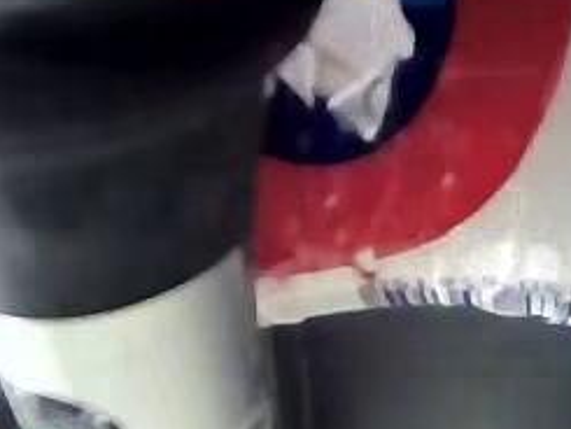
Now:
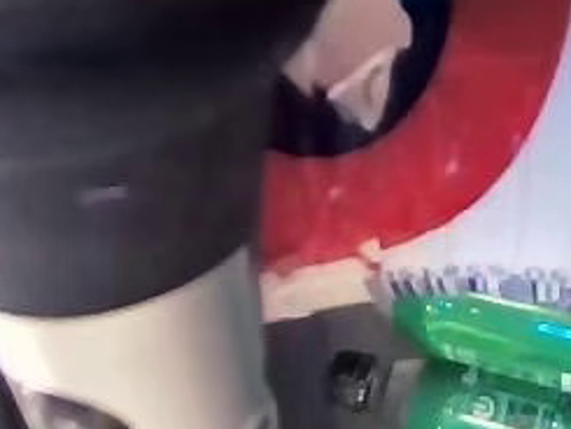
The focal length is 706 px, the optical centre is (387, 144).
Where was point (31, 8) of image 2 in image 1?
on the gripper
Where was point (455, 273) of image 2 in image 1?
moved
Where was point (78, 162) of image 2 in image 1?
on the gripper
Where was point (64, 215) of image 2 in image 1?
on the gripper
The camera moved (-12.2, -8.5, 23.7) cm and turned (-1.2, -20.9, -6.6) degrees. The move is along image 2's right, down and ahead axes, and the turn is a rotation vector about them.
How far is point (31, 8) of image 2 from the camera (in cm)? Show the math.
Same point in image 1: it moves with the camera, so can't triangulate
Depth by eye ≈ 5.2 cm
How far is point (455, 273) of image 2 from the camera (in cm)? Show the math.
Same point in image 1: it moved, so can't triangulate
Depth by eye ≈ 9.1 cm
